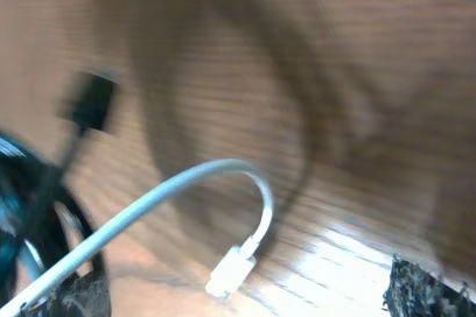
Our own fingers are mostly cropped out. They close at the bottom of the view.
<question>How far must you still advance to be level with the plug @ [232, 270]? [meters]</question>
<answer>around 0.053 meters</answer>
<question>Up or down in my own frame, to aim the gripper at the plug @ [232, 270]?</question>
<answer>down</answer>
